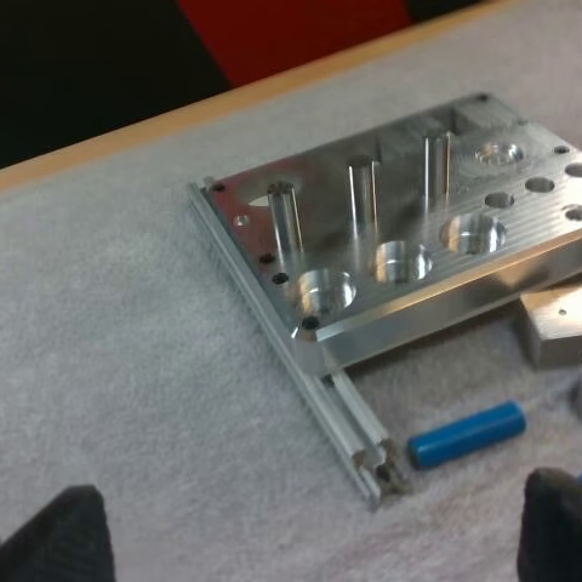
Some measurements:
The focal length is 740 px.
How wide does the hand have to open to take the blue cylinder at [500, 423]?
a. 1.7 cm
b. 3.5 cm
a

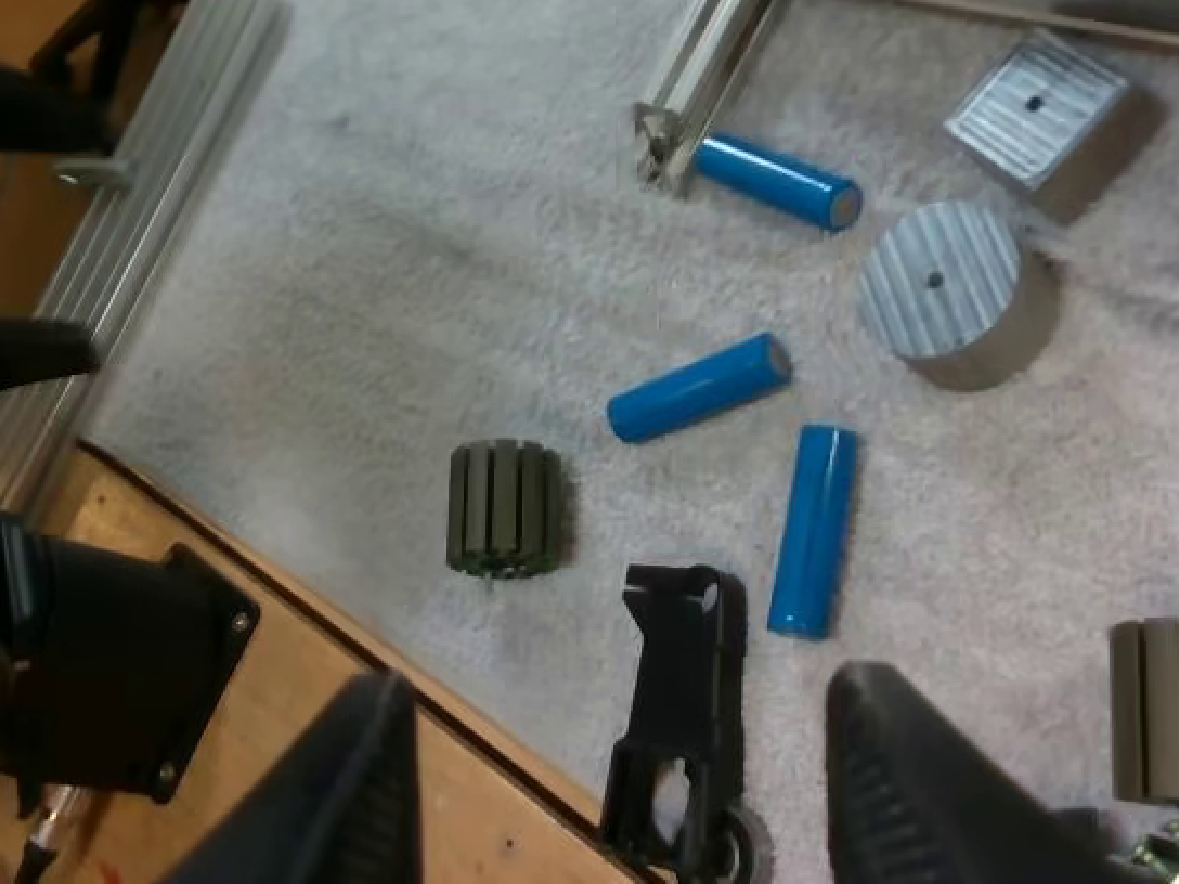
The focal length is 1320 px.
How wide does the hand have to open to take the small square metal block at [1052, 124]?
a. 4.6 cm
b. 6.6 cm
a

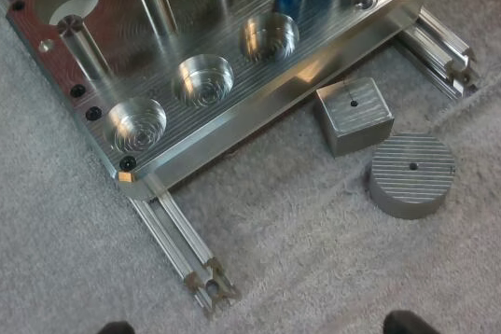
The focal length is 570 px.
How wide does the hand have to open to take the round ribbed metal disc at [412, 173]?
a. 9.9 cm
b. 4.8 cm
b

